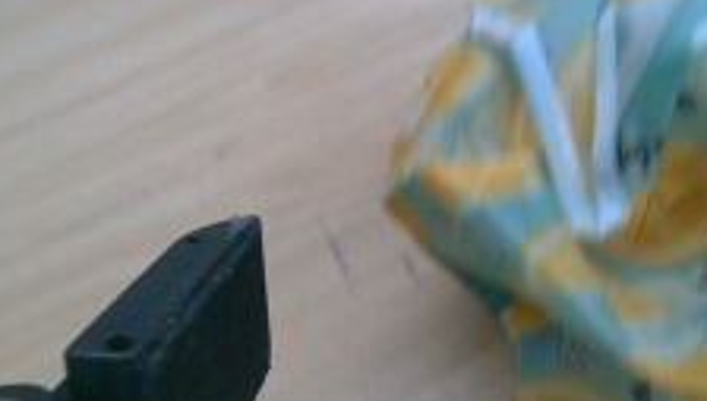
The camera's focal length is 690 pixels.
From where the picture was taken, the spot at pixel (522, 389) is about 17.3 centimetres away.
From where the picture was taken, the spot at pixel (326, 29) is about 32.7 centimetres away.
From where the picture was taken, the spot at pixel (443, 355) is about 22.0 centimetres away.
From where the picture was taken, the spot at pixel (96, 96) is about 33.2 centimetres away.
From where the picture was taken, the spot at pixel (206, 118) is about 30.8 centimetres away.
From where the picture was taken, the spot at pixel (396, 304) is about 23.5 centimetres away.
